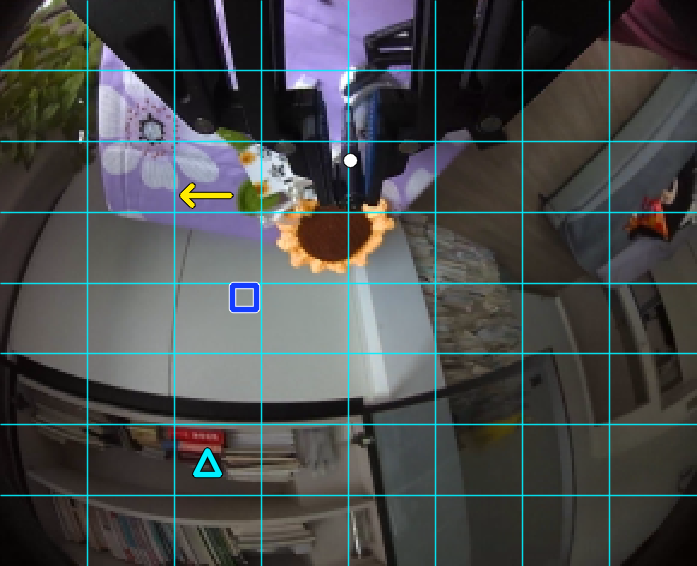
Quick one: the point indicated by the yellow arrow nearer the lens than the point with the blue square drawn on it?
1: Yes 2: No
1
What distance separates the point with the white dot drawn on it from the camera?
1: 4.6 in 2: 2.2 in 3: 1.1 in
1
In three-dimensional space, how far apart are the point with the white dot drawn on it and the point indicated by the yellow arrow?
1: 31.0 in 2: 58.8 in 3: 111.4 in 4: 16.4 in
4
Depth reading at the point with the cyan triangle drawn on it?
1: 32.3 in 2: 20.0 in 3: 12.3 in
2
